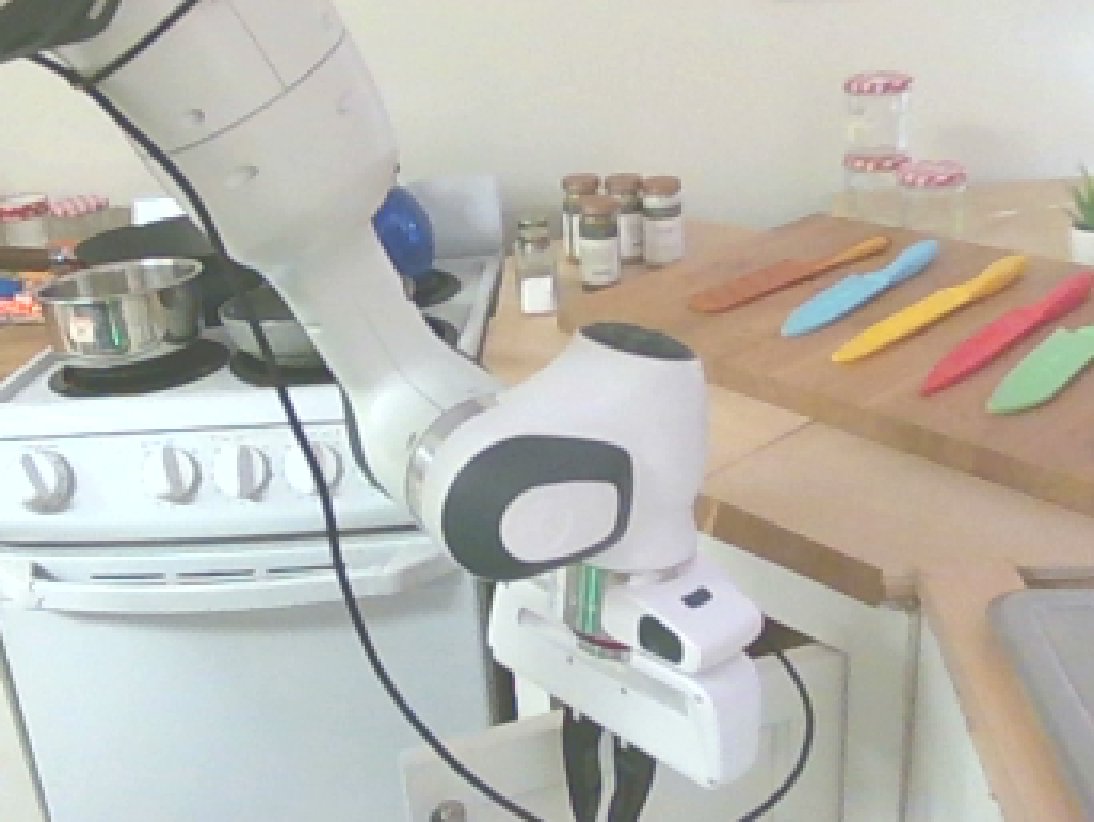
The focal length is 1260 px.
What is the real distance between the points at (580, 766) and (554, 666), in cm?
7.1
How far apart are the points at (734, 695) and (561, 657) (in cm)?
12.9
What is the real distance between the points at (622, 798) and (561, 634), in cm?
11.0
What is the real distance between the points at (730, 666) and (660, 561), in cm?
7.2
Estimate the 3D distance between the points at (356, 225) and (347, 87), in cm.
6.5
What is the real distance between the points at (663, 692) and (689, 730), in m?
0.027
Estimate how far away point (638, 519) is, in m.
0.709
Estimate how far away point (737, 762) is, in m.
0.725
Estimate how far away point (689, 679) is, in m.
0.710
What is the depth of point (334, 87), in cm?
52.7
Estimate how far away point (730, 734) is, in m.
0.715
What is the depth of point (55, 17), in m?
0.425
